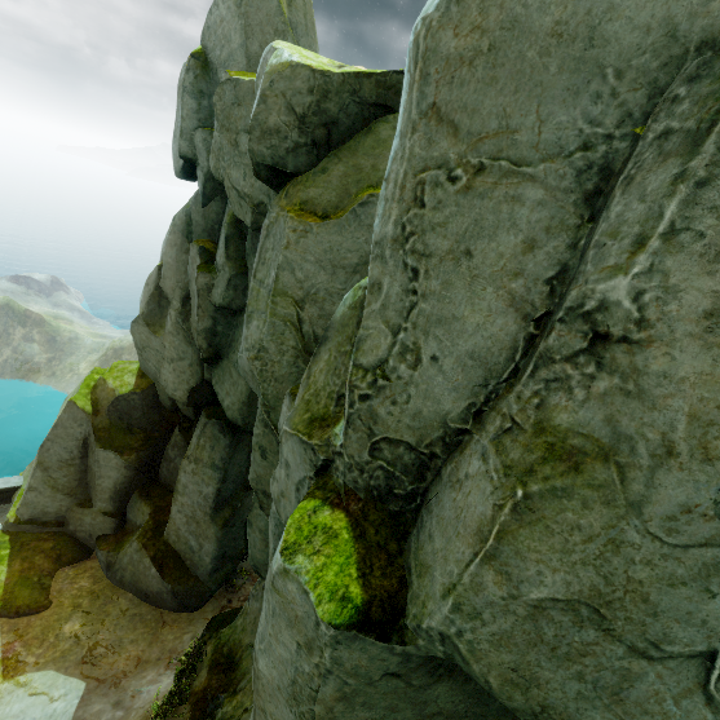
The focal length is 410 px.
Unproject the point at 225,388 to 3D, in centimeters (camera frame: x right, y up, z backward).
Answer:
(-418, -88, -1272)

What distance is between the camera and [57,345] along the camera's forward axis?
46.6 m

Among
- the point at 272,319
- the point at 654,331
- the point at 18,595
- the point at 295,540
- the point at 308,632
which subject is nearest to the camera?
the point at 654,331

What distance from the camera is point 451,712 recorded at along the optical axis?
271 centimetres

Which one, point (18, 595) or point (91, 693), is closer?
point (91, 693)

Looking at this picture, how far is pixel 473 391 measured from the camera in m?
2.59

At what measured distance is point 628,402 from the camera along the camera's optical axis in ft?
6.40

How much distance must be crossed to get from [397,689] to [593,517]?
1.66 meters

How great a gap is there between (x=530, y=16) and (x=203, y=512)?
1541cm

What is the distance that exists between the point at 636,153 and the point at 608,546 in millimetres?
1856

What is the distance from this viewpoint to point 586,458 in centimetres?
204

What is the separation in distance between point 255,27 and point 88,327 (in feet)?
195

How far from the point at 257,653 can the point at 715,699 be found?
2.77 m

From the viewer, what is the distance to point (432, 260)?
2624 millimetres

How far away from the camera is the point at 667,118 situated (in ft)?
6.26

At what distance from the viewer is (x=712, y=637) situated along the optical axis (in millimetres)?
1884

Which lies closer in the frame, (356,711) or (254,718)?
(356,711)

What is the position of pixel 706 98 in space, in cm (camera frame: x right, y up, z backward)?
(146, 110, -178)

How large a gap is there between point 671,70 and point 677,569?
235 centimetres

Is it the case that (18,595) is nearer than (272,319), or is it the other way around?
(272,319)

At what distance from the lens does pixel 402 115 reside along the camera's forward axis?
8.81 ft

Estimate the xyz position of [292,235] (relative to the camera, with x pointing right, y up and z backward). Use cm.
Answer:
(-93, 171, -566)

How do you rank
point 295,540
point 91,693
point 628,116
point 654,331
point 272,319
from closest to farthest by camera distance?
point 654,331
point 628,116
point 295,540
point 272,319
point 91,693
